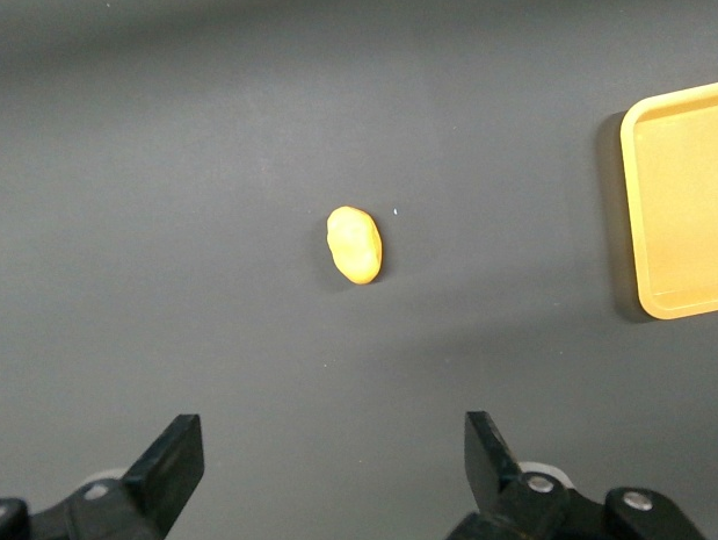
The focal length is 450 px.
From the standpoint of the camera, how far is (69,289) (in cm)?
58.7

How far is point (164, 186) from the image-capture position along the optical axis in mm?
562

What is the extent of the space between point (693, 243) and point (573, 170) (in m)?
0.173

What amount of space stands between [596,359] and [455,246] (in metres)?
0.238

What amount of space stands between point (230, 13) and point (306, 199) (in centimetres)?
23.3

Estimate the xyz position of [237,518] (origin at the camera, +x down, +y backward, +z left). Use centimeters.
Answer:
(35.0, -63.0, 17.2)

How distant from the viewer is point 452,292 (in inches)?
22.39

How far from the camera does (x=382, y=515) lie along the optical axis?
24.43 inches

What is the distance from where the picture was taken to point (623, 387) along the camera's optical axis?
0.579m

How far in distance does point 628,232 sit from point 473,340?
0.759 ft

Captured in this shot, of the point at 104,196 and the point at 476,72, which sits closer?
the point at 476,72

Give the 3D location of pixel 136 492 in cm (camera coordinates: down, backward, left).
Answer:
(5.6, -11.3, 5.6)

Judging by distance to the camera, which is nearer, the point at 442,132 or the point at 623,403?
the point at 442,132

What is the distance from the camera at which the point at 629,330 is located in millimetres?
567

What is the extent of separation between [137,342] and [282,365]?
195mm

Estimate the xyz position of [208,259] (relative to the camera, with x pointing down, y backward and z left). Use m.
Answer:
(-0.013, -0.574, 0.192)

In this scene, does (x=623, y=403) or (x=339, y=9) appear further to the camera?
(x=623, y=403)

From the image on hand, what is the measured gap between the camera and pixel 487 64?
0.525 m

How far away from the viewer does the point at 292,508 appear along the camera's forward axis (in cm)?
62.3

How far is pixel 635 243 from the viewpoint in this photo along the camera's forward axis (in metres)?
0.528

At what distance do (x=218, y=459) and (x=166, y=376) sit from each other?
0.443 feet
